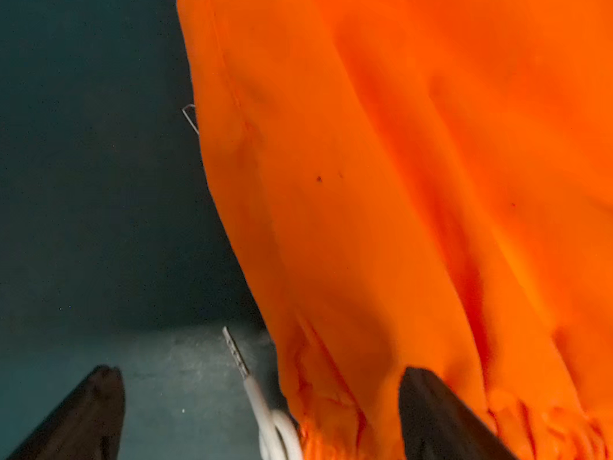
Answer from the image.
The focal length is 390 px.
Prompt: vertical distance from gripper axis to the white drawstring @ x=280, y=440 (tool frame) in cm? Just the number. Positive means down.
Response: 5.2

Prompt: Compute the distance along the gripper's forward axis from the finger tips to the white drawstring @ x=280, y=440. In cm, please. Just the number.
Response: 2.0

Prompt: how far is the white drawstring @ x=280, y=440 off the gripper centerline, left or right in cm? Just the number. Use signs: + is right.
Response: 0.6

